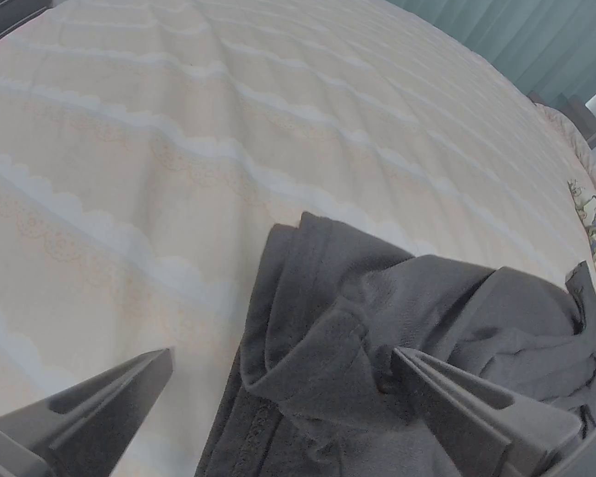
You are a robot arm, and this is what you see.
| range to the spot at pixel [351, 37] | 0.30 m. |
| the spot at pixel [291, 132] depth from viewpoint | 0.16 m. |
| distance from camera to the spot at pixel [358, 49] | 0.28 m. |
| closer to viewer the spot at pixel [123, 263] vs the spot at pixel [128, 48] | The spot at pixel [123, 263]. |
